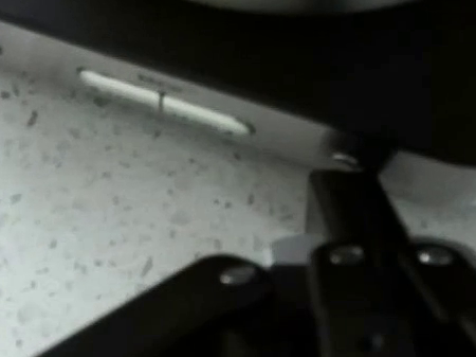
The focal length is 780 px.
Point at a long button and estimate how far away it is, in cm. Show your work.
Pixel: (182, 109)
Endpoints: (161, 102), (252, 132)
Size in pixels = √((252 - 161)² + (132 - 102)²) = 96 px
Physical size ≈ 2.1 cm
Depth = focal length × physical size / size in pixels = 780 × 2.1 / 96 = 17.1 cm
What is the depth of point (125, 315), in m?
0.110
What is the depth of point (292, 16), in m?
0.155
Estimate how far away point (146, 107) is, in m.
0.177
